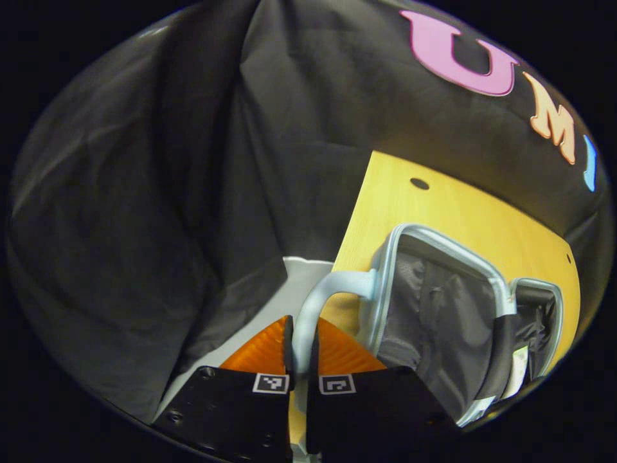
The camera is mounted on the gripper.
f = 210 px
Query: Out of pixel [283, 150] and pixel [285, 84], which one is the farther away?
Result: pixel [283, 150]
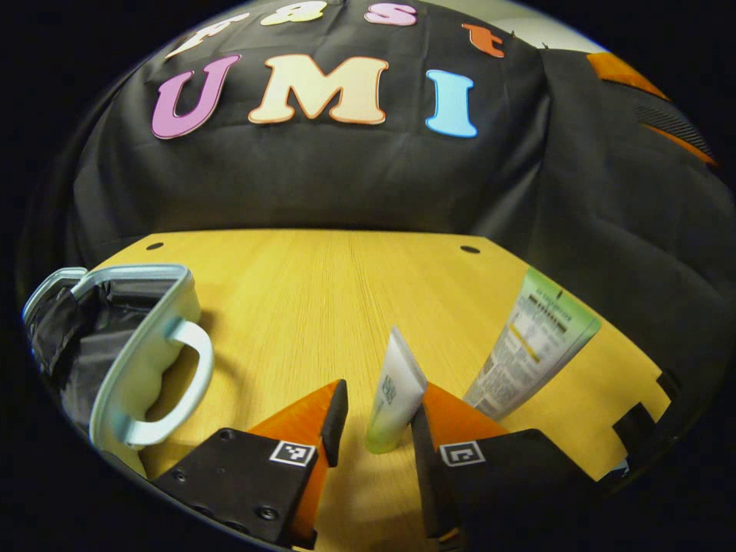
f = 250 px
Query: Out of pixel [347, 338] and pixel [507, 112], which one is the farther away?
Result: pixel [507, 112]
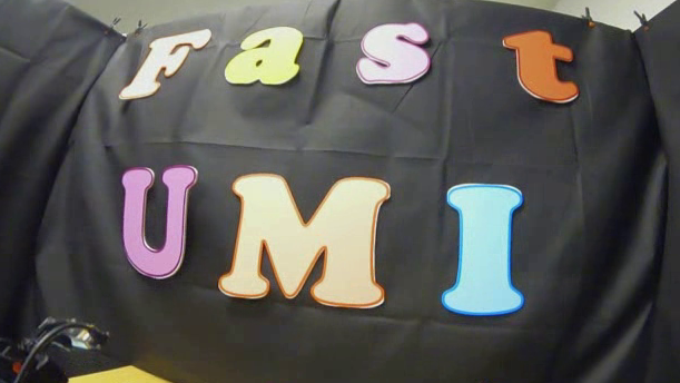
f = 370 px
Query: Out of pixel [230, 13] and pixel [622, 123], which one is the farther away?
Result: pixel [230, 13]
